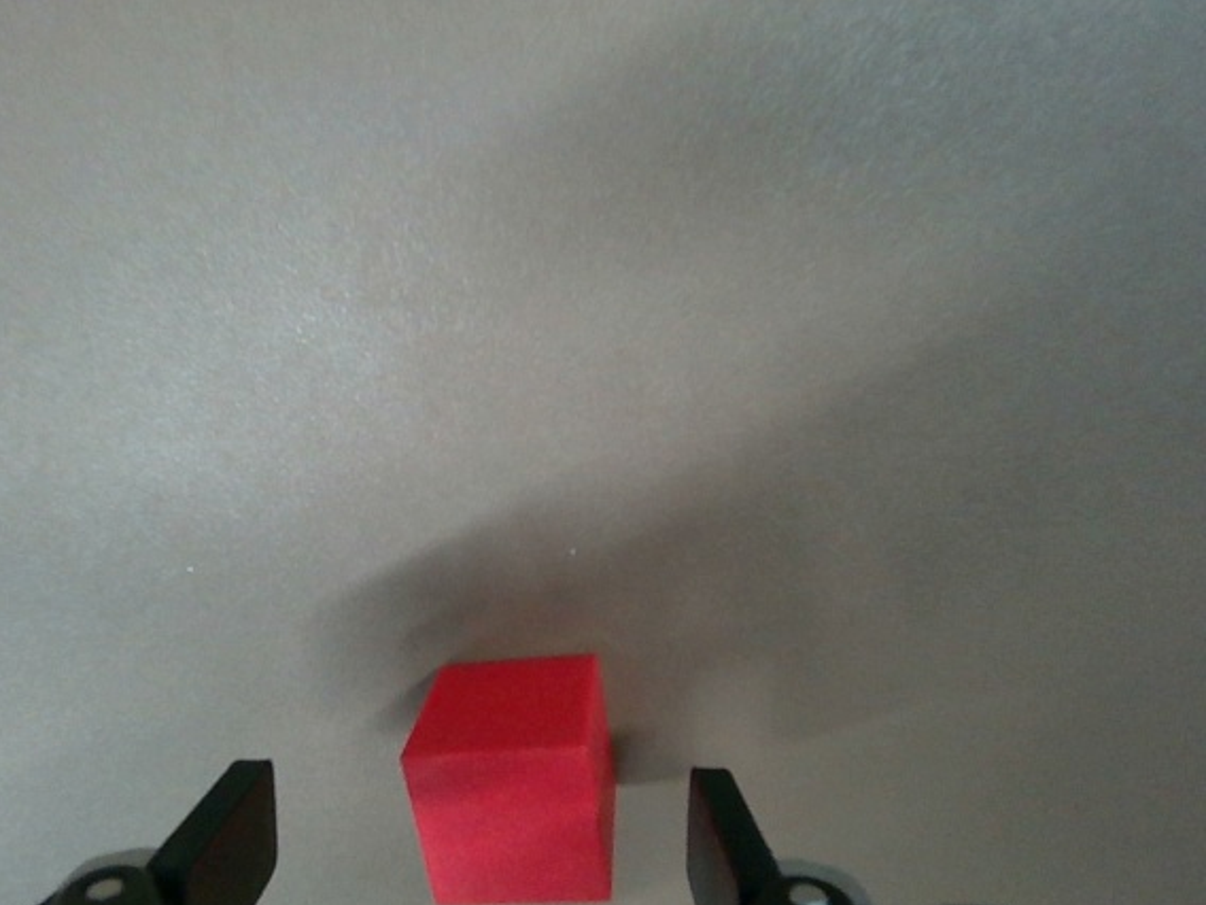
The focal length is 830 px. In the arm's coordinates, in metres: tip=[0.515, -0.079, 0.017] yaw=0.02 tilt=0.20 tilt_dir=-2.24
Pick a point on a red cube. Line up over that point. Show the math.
Red cube: pixel (506, 761)
Going straight down, the gripper lands at: (481, 828)
Gap right in the picture: about 0.006 m
Gap up in the picture: about 0.017 m
Picture right, in the arm's axes = (cos(yaw), sin(yaw)) = (cos(0.02), sin(0.02)) = (1.000, 0.020)
Picture up, in the arm's axes = (-sin(yaw), cos(yaw)) = (-0.020, 1.000)
Move = gap right * picture right + gap up * picture up = 0.006 * (1.000, 0.020) + 0.017 * (-0.020, 1.000) = (0.006, 0.017) m
New position = tip + move = (0.515, -0.079) + (0.006, 0.017) = (0.521, -0.062) m
Length of the move = sqrt(0.006^2 + 0.017^2) = 0.018 m
Already lined up (within 0.02 m)? 0.018 < 0.02, so yes
